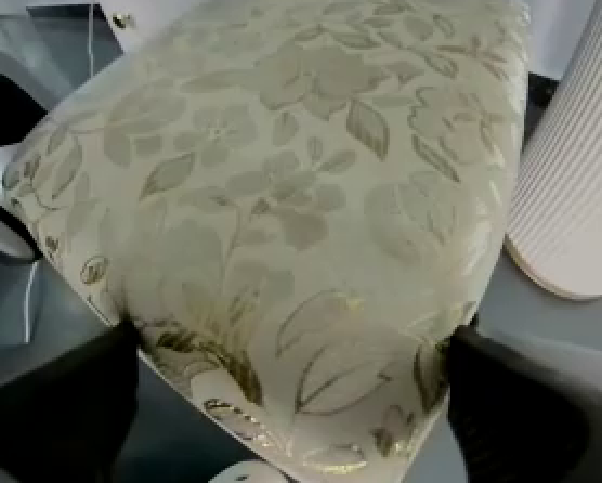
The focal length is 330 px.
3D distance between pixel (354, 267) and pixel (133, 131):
9.5 centimetres
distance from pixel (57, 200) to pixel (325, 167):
9.8 centimetres
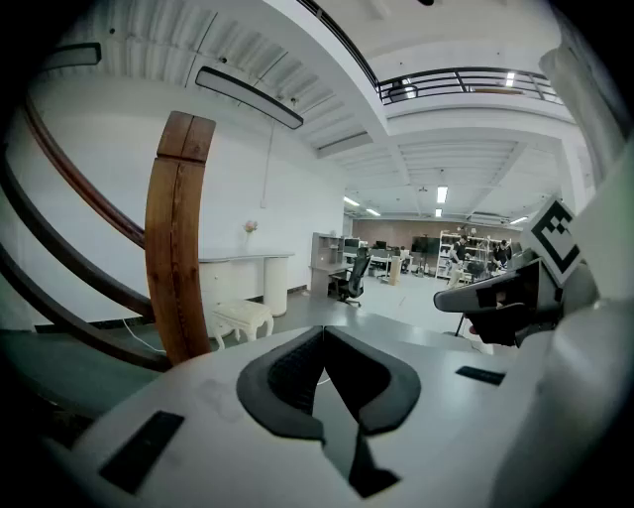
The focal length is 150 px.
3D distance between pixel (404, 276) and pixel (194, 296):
606.9 centimetres
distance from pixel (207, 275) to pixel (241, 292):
82.0 centimetres
